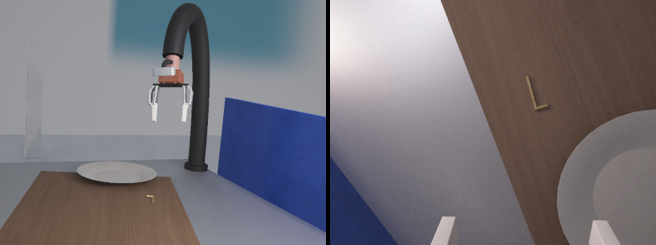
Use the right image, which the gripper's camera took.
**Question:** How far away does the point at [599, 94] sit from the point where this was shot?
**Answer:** ~326 mm

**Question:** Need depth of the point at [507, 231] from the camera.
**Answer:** ~370 mm

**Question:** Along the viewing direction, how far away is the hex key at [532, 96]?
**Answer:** ~338 mm

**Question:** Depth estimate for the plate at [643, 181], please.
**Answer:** ~323 mm

